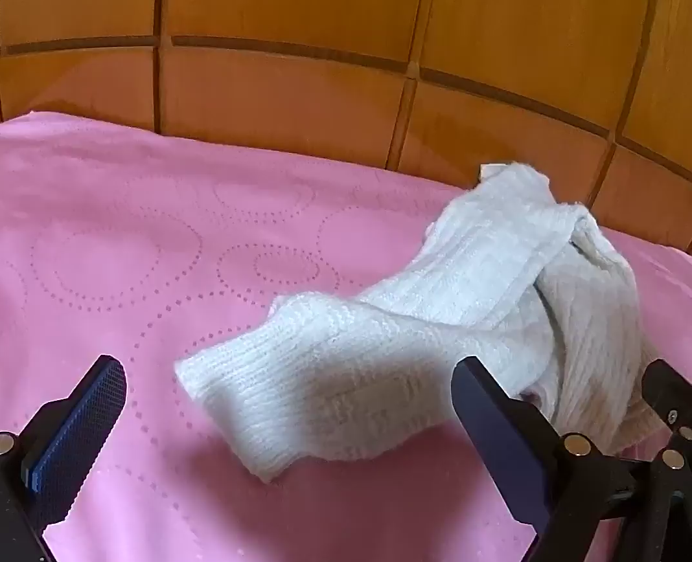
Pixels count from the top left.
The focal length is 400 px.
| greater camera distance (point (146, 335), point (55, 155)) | Point (55, 155). |
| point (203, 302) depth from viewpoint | 32.3 cm. |
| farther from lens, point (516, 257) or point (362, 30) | Point (362, 30). |
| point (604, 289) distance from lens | 35.8 cm. |
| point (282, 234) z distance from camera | 42.5 cm. |
